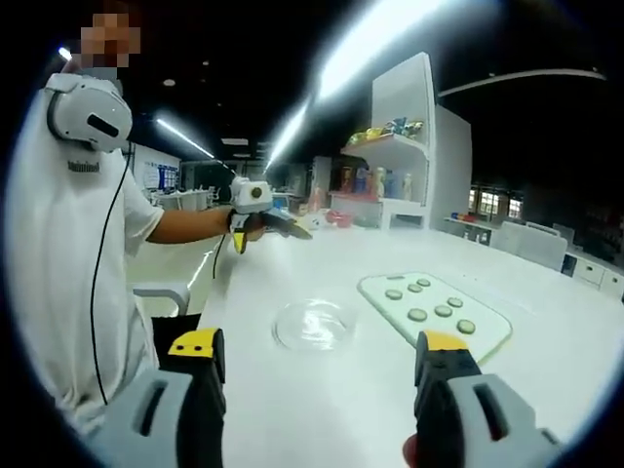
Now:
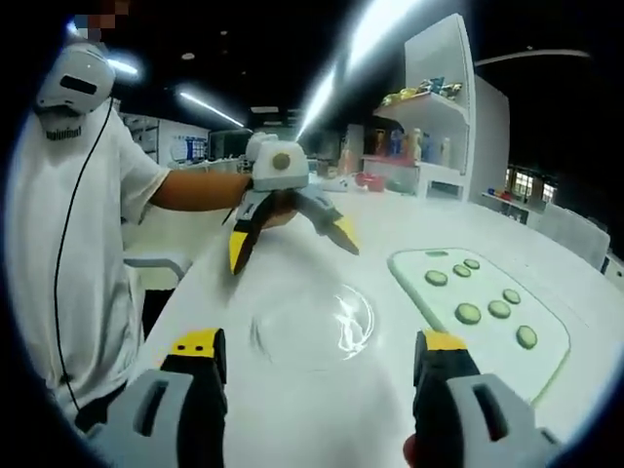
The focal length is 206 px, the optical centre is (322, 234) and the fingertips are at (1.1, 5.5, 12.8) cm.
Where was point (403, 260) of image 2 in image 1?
[368, 284]
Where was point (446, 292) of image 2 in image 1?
[401, 303]
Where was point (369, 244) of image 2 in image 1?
[338, 273]
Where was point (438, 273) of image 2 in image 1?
[395, 291]
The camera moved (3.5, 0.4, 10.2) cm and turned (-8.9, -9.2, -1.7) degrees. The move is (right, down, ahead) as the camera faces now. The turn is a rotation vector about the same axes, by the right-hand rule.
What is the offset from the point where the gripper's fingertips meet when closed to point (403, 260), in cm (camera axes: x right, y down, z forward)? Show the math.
Same point in image 1: (368, 284)
Lens distortion: small
Without the rotation = (368, 284) rotated by (8.9, 9.2, 1.7) degrees = (402, 255)
Shift in y = 255 - 260 = -5 px, too small to triangulate
Depth by eye: about 28.2 cm
Right of the camera: about 11.6 cm
Down from the camera: about 3.8 cm
Offset = (right, down, depth) - fingertips = (11.6, 3.8, 28.2) - (1.1, 5.5, 12.8) = (10.5, -1.7, 15.4) cm
Between the fingers? no
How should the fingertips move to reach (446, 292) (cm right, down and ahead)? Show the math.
Same point in image 1: (401, 303)
Lens distortion: large, but it has little effect on this depth
Without the rotation = (401, 303) rotated by (8.9, 9.2, 1.7) degrees = (436, 276)
Shift in y = 276 - 292 = -16 px
Pixels from centre = 276 - 234 = 42 px
Depth = (focal length * move down - pixels from centre * move ahead) / shift = (206 * 0.4 - 42 * 10.2) / (-16) = (82.4 - 428.4) / (-16) = -346 / (-16) = 21.6 cm
Right of the camera: about 15.3 cm
Down from the camera: about 7.2 cm
Offset = (right, down, depth) - fingertips = (15.3, 7.2, 21.6) - (1.1, 5.5, 12.8) = (14.2, 1.7, 8.8) cm
Between the fingers? no
